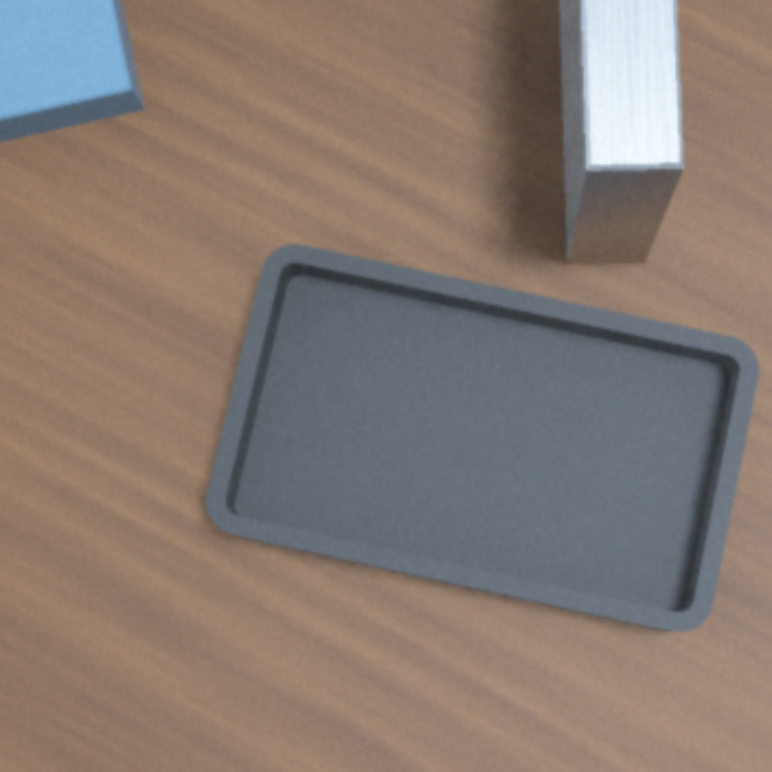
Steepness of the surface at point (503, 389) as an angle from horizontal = 0 deg
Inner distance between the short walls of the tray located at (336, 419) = 9.1 cm
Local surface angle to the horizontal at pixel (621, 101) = 0 deg
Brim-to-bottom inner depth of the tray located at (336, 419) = 1.1 cm
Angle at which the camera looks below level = 80 deg
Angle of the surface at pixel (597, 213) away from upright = 0 deg
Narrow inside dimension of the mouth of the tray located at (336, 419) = 5.1 cm
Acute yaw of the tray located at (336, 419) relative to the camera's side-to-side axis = 13 deg
